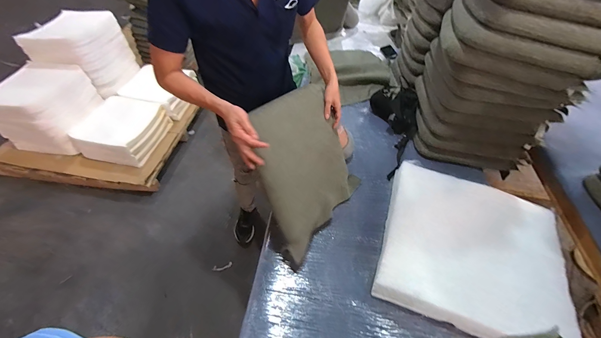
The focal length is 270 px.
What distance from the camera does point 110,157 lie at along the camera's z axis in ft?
5.469

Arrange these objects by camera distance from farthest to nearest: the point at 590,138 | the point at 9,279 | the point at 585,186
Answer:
the point at 9,279
the point at 590,138
the point at 585,186

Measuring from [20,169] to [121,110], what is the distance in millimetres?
715

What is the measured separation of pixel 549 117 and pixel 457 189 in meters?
0.454

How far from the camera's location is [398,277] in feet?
2.540

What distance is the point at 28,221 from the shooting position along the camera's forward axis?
4.974 ft

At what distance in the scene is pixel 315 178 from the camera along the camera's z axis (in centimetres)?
87.2

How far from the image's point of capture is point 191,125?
2151 mm

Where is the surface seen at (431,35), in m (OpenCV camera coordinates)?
(0.632, -0.641, 1.276)

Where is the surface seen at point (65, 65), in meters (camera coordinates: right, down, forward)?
(-1.523, -0.673, 1.722)

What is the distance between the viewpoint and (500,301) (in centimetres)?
72.6

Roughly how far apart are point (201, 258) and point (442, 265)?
1241mm

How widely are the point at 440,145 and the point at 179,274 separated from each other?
4.874 ft

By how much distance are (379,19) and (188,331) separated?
2586mm

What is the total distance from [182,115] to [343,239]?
5.486ft

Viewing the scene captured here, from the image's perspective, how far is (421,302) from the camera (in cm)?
72.3

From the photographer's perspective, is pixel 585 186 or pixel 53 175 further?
pixel 53 175

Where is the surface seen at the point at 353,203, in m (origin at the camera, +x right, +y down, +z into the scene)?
(0.205, 0.134, 1.021)

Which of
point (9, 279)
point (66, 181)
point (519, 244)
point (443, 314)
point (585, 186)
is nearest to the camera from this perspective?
point (443, 314)

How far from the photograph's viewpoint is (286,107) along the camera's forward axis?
803 mm

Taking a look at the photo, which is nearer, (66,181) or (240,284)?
(240,284)

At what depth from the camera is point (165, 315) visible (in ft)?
4.327
